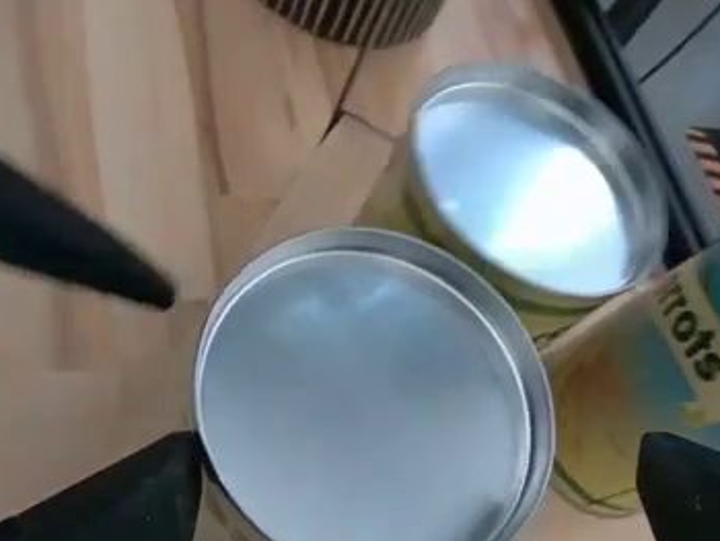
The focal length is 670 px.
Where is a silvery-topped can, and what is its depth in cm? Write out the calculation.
Pixel: (521, 184)
Edge pixels: (411, 116), (645, 276)
Size in the image = √((645 − 411)² + (276 − 116)²) = 283 px
Actual size ≈ 6.4 cm
Depth = focal length × actual size / size in the image = 670 × 6.4 / 283 = 15.2 cm
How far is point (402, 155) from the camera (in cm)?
14.8
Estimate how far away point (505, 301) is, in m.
0.142
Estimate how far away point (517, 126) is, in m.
0.156
